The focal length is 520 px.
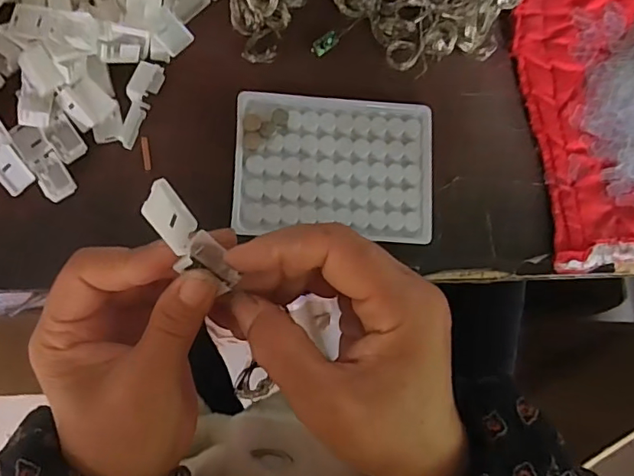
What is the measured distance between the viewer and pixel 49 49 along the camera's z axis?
30.0 cm

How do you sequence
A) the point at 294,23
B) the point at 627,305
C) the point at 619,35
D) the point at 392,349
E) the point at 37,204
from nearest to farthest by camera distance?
the point at 392,349 → the point at 37,204 → the point at 294,23 → the point at 619,35 → the point at 627,305

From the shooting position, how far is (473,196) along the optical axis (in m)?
0.366

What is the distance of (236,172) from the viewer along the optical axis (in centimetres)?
32.8

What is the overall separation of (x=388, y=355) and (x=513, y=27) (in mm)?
287

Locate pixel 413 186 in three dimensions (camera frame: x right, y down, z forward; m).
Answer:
(0.064, -0.034, 0.350)

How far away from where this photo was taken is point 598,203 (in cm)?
37.5

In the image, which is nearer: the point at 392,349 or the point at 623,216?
the point at 392,349

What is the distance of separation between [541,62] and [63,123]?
1.086 feet

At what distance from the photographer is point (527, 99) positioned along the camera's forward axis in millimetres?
380

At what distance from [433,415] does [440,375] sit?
1.6 cm

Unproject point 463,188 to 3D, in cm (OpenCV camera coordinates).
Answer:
(10.1, -3.4, 36.6)

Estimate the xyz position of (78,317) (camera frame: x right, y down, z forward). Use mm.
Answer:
(-101, 34, 213)

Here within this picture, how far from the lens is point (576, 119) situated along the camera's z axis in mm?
379

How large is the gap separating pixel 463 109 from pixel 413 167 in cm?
6.3

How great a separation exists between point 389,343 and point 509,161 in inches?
8.99

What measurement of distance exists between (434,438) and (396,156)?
196 mm

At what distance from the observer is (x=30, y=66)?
297mm

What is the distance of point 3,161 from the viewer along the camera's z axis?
307mm

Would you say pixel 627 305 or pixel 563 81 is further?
pixel 627 305

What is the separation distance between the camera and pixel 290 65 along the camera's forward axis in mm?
359

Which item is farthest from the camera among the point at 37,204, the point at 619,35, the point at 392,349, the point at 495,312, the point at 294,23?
the point at 495,312

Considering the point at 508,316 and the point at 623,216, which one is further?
the point at 508,316
